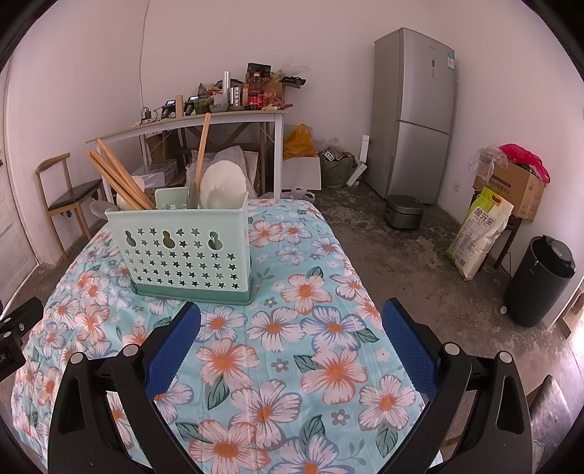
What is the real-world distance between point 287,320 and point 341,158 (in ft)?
6.367

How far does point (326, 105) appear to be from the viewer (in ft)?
6.210

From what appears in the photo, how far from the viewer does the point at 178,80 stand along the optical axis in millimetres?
1670

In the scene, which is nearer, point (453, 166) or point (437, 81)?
point (437, 81)

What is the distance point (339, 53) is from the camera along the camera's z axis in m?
1.588

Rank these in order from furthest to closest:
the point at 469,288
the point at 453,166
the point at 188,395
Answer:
the point at 453,166 > the point at 469,288 > the point at 188,395

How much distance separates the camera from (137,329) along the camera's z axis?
220 millimetres

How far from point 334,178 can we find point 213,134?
1216mm

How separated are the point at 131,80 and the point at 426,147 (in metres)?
3.003

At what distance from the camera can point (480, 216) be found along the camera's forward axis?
0.932 metres

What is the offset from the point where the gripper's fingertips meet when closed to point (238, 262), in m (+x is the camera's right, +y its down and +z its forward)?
(-0.058, -0.012, 0.122)

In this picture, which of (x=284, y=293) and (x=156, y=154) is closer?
(x=284, y=293)

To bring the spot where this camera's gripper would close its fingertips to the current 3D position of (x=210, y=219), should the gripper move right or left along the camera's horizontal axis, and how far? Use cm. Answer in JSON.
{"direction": "left", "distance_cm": 8.0}

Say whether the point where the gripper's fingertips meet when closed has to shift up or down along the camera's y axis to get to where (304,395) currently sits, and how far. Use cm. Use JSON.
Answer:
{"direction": "down", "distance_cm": 11.5}

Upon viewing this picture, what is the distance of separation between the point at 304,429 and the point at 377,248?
1.246m

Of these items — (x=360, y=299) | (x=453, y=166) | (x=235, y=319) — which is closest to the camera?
(x=235, y=319)

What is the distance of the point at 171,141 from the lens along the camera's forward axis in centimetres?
168.1

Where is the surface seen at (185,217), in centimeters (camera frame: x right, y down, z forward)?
(-10.6, -2.4, 21.4)

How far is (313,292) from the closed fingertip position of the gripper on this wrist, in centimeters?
17.2

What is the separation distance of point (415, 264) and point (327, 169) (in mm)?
1144

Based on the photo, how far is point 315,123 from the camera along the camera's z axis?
1.987m

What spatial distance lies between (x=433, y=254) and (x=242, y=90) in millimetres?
1603

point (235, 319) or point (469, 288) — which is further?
point (469, 288)

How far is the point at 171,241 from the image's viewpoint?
0.758 ft

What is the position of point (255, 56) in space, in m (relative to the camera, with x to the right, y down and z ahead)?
(-0.319, -1.772, 1.601)

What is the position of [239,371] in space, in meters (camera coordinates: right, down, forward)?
(-0.052, 0.136, 0.201)

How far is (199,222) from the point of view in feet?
0.716
